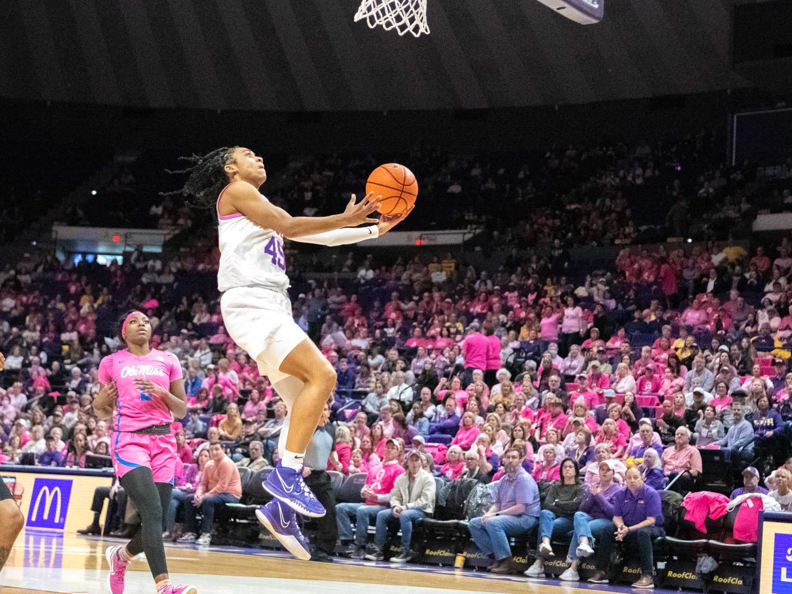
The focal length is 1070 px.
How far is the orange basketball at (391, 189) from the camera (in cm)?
574.2
